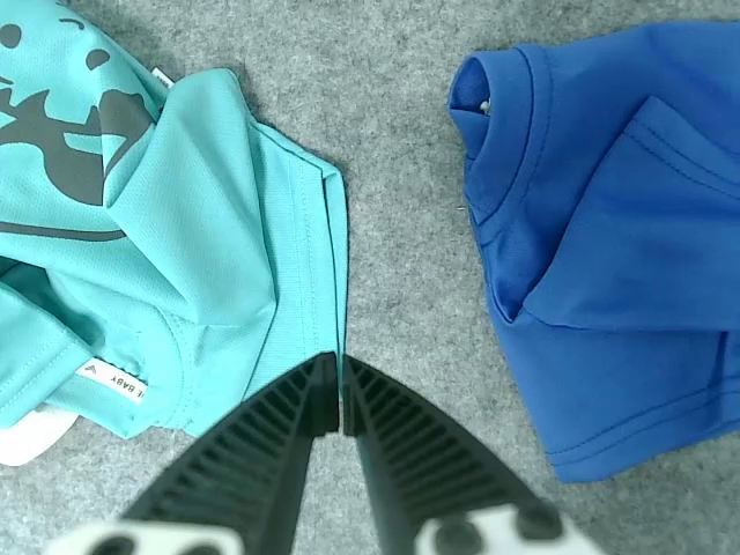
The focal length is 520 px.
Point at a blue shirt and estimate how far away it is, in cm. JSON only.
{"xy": [602, 141], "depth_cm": 21.8}
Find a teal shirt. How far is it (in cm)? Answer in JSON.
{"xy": [174, 236], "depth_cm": 21.1}
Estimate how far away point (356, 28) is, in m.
0.233
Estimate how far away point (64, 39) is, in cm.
21.5
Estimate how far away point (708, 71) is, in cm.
20.9
